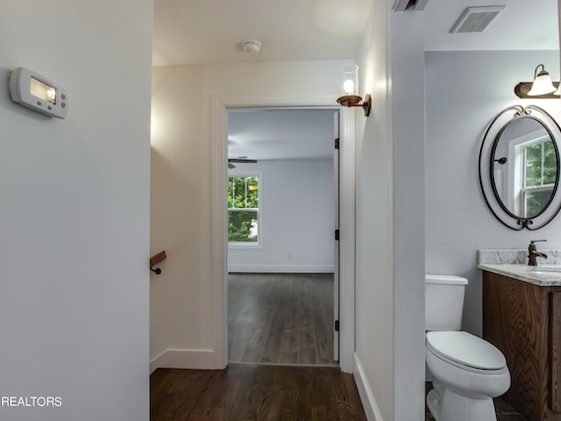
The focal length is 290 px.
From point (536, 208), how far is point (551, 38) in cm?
115

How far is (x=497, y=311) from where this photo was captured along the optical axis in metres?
1.90

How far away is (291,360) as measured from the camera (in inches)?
94.8

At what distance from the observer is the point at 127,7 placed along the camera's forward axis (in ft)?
3.64

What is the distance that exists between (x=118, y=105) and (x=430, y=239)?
2.06m

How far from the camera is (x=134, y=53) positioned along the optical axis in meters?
1.16

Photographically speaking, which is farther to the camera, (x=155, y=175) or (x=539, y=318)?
(x=155, y=175)

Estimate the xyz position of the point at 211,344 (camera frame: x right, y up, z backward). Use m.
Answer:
(-0.54, -1.05, -2.29)

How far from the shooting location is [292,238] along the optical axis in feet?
20.8

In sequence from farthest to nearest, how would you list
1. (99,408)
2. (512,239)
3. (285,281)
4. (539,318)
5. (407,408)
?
1. (285,281)
2. (512,239)
3. (539,318)
4. (407,408)
5. (99,408)

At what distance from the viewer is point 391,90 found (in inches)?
48.7

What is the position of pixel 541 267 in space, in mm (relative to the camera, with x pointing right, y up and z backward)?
(1741, -381, -1878)

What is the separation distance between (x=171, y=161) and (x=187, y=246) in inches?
27.4

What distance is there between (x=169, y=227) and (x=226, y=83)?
1232 mm

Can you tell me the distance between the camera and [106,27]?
1001 mm

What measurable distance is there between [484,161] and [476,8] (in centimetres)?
98

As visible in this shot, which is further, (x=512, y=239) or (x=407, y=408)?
(x=512, y=239)

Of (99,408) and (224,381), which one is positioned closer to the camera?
(99,408)

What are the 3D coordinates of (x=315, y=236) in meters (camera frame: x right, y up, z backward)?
(0.78, -0.56, -6.32)

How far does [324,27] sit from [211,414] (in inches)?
98.9

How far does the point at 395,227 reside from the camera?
1222mm

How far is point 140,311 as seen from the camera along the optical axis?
46.7 inches

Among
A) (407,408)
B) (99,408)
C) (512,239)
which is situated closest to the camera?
(99,408)
